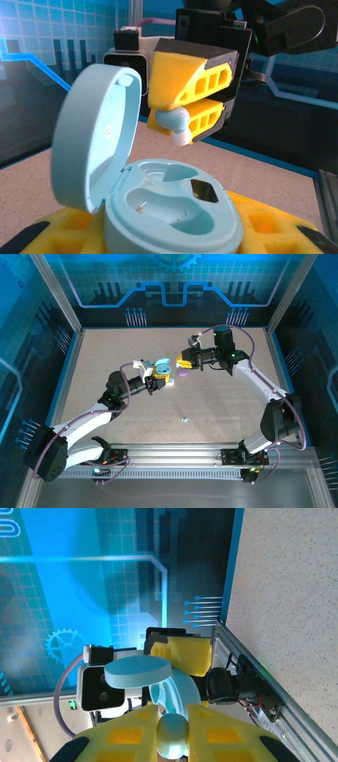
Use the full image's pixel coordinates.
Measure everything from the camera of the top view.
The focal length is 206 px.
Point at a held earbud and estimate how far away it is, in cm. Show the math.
Position in the image: (171, 122)
Opposite edges: (171, 111), (176, 145)
Apparent span = √((176 - 171)² + (145 - 111)²) = 34 px
Real span ≈ 2.0 cm
Distance from the camera = focal length × real span / apparent span = 206 × 2.0 / 34 = 12.1 cm
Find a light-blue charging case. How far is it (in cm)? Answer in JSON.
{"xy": [171, 211], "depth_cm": 6.1}
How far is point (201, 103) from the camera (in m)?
0.151
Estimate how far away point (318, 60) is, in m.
0.557
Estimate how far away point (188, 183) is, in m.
0.074
